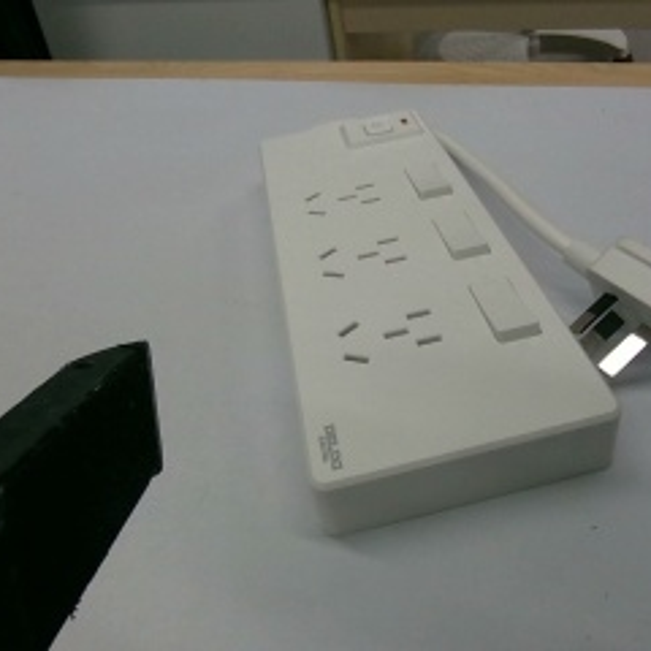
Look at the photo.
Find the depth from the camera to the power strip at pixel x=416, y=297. approx. 19.9 centimetres
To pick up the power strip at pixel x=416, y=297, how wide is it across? approx. 8.3 centimetres
